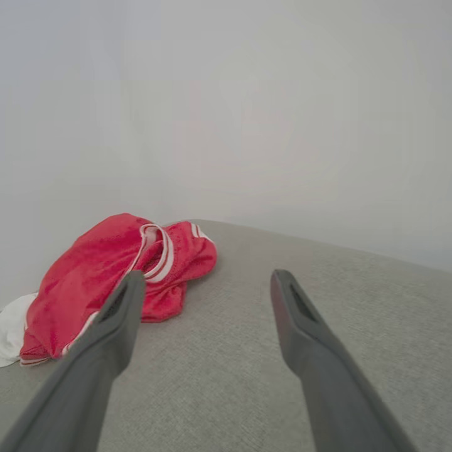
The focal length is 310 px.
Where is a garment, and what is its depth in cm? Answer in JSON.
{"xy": [127, 245], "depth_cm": 41.1}
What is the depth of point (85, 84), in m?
0.871
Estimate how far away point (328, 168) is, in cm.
47.8
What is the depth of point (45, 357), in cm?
31.8
